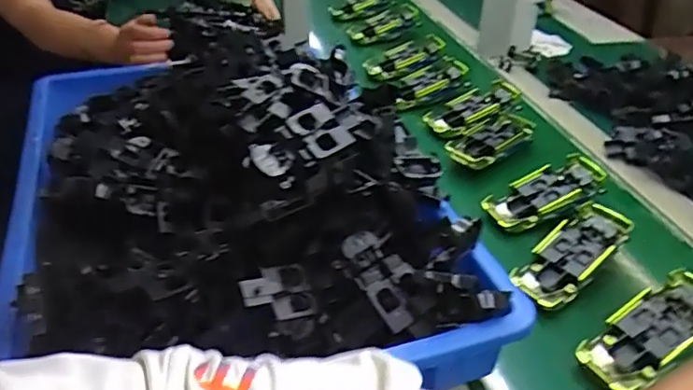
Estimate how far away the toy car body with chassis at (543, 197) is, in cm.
62.6
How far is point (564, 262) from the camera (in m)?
0.536
